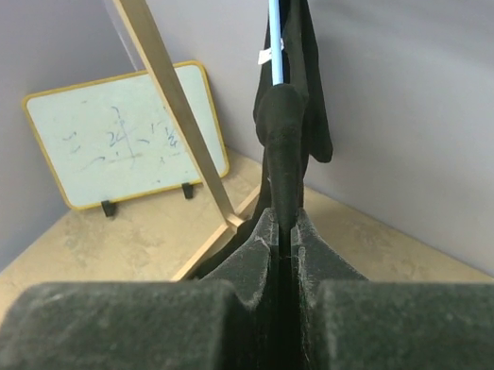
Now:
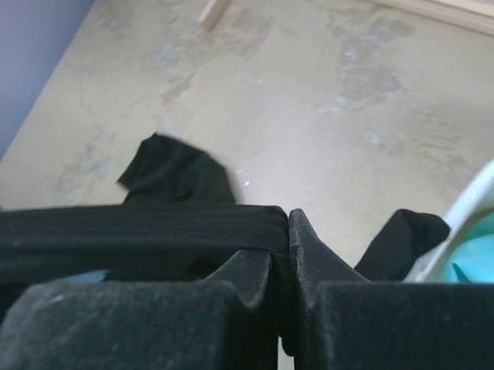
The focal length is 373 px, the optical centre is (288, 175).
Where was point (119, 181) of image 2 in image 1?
out of view
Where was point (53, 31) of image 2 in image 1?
[8, 238]
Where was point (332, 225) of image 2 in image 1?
out of view
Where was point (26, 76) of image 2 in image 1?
out of view
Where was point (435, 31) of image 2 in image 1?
hidden
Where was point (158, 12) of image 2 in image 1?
[130, 249]
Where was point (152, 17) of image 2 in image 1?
[122, 252]
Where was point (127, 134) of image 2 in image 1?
out of view
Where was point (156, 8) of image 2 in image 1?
[129, 244]
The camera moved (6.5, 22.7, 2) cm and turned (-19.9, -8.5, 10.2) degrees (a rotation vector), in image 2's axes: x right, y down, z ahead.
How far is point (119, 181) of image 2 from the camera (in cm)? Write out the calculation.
Same point in image 1: out of view, so can't triangulate
Depth by eye ~ 58.2 cm
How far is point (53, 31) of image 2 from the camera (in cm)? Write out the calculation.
Same point in image 1: (8, 238)
Lens distortion: too large to triangulate
Depth by eye ~ 70.5 cm
